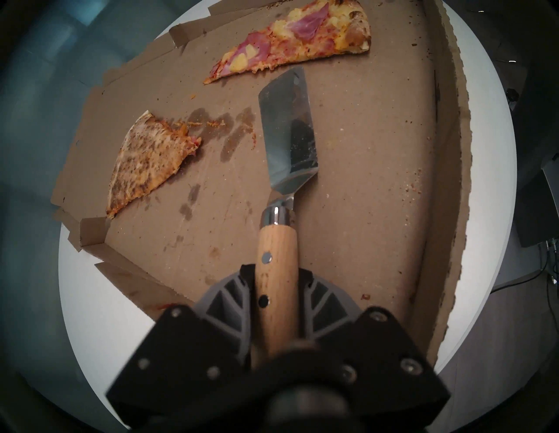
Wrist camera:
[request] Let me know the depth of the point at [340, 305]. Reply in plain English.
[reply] Its depth is about 8.5 centimetres.
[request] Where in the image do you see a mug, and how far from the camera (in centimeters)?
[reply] I can't see the mug here.
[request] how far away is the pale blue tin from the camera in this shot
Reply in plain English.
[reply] I can't see the pale blue tin here.
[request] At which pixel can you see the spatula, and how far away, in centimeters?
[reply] [287, 133], 15.9 centimetres
